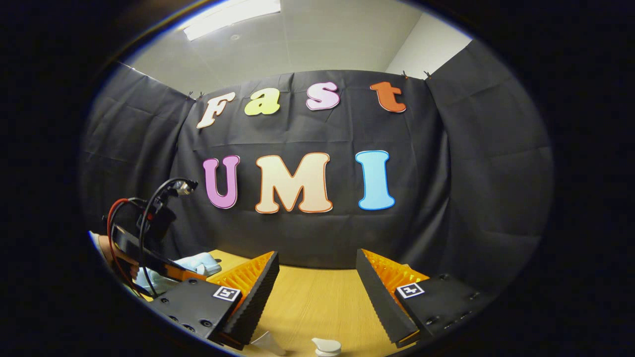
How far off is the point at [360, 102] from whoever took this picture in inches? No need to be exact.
31 in
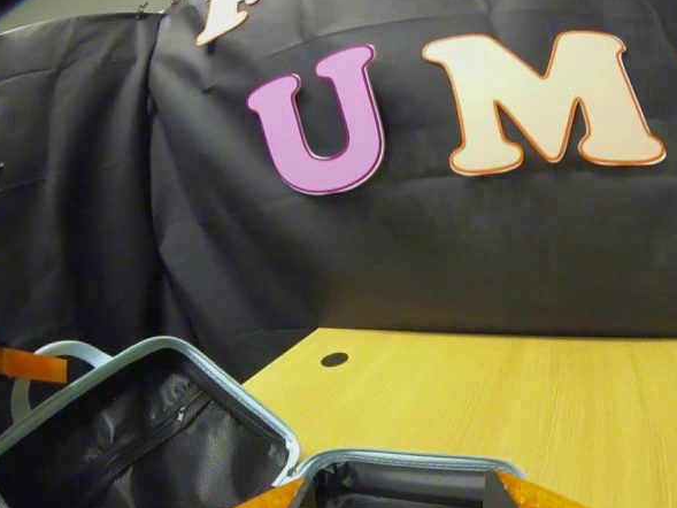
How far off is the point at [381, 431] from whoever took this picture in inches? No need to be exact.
17 in
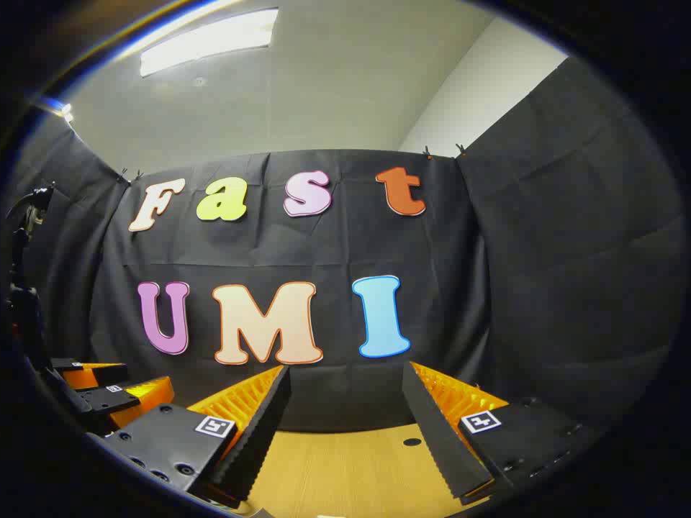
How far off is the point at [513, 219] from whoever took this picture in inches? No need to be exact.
29 in
